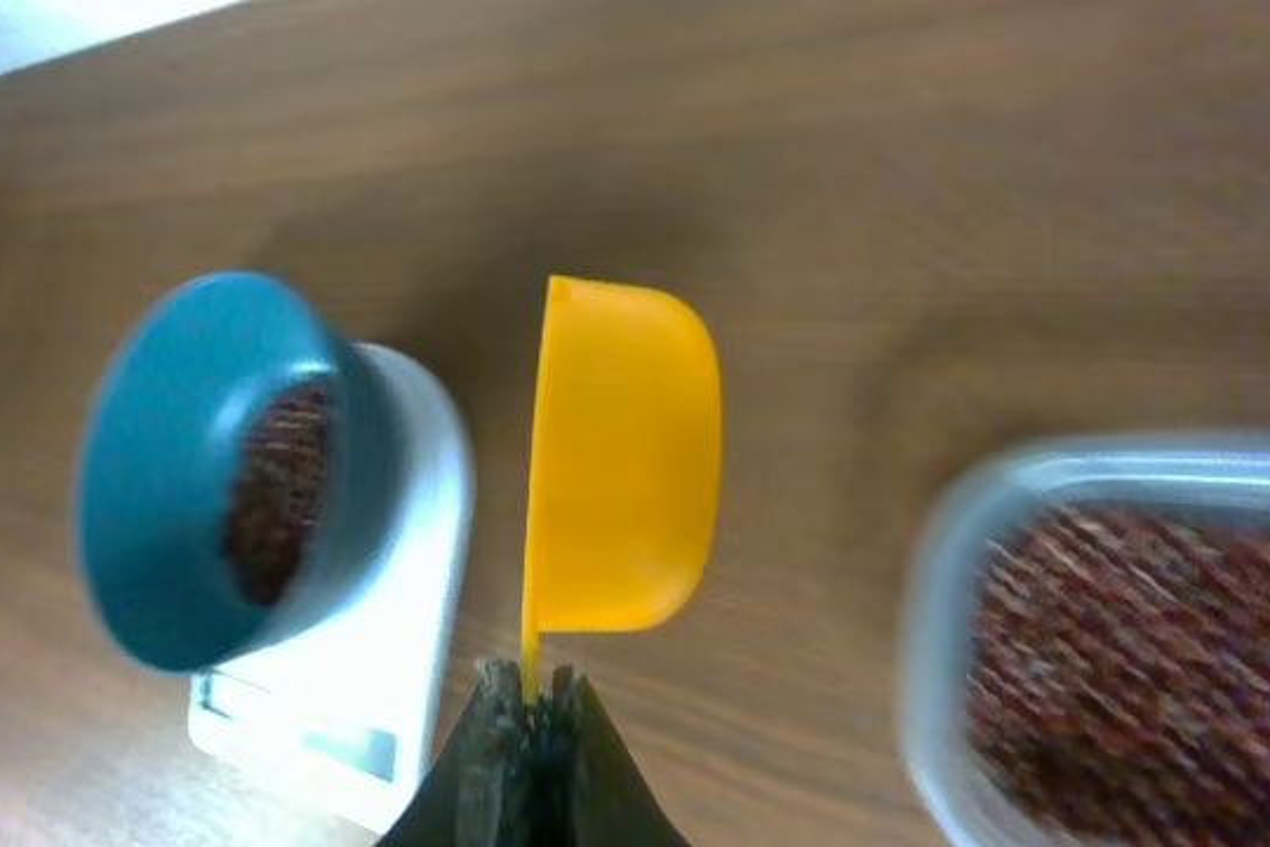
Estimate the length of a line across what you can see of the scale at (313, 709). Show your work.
Physical size: about 19.2 cm
Edges: (287, 772), (459, 419)
Size in the image = sqrt((459 - 287)^2 + (772 - 419)^2) = 393 px
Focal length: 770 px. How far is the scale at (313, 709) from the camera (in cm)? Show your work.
Distance = focal length * physical size / size in the image = 770 * 19.2 / 393 = 37.6 cm
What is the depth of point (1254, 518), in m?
0.197
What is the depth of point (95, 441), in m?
0.360
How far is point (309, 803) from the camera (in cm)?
38.1
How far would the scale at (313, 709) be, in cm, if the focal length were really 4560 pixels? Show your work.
Distance = focal length * physical size / size in the image = 4560 * 19.2 / 393 = 222.8 cm
